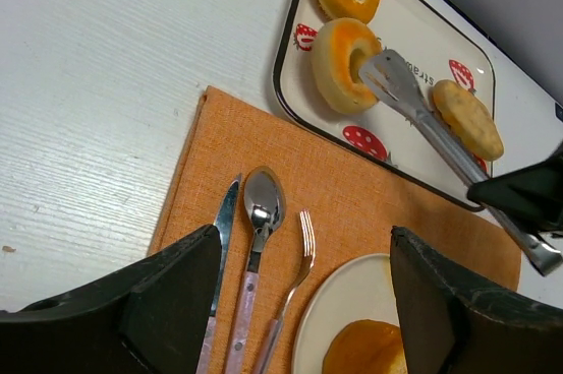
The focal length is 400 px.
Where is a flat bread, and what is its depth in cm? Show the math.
Position in the image: (466, 117)
Edges: (437, 82), (500, 156)
Apparent size = √((500 - 437)² + (156 - 82)²) = 97 px
Physical size ≈ 13.1 cm
Distance from the camera = focal length × physical size / apparent size = 400 × 13.1 / 97 = 54.0 cm
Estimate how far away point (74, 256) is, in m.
0.269
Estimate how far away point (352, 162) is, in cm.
41.4
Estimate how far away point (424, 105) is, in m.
0.394
